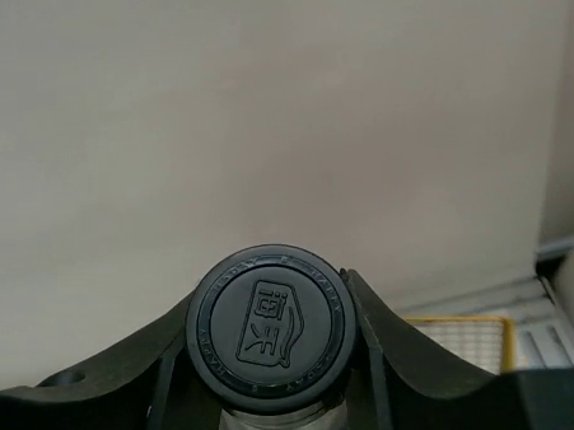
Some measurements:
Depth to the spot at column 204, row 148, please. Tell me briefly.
18.5 inches.

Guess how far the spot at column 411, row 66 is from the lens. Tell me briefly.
About 16.7 inches.

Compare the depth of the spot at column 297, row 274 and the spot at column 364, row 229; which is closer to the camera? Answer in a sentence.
It's the spot at column 297, row 274.

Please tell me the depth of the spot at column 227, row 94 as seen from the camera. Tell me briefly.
Looks like 17.0 inches.

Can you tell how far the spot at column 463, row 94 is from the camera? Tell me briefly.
Looks like 17.6 inches.

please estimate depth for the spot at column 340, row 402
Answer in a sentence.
That's 4.2 inches.

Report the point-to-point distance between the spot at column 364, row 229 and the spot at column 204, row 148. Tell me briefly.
~8.0 inches

